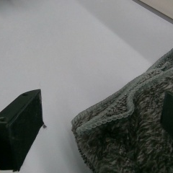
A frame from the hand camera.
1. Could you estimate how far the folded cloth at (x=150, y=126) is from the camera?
Maybe 12.0 centimetres.
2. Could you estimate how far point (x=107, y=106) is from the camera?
Maybe 15.0 centimetres.
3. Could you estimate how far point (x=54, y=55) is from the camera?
Maybe 22.5 centimetres.
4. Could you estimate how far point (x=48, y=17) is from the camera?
Maybe 29.1 centimetres.
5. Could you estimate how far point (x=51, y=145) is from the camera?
Maybe 14.8 centimetres.
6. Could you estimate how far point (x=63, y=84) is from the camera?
Maybe 19.2 centimetres.
